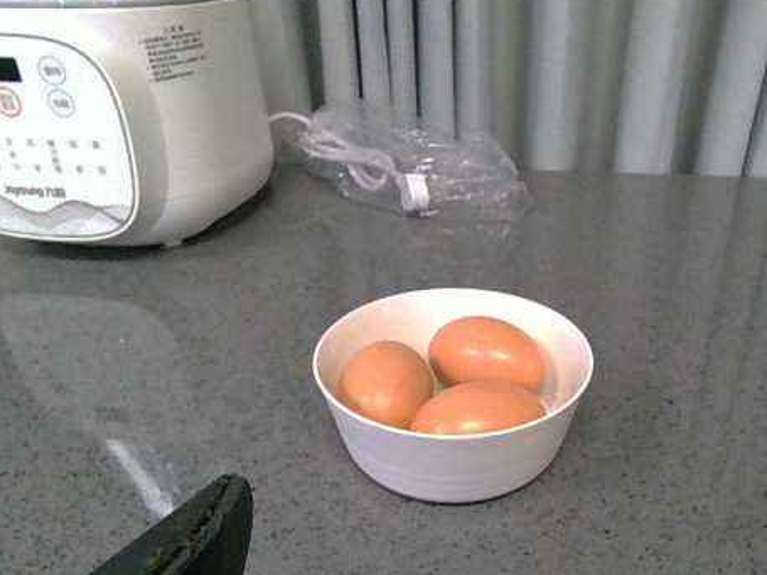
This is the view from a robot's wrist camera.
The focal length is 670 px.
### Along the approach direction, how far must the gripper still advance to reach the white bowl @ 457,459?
4.6 inches.

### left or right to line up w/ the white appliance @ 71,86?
Looks like left.

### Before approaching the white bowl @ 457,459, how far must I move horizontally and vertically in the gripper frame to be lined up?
The gripper should go 0.3 inches to the left and 3.5 inches down.

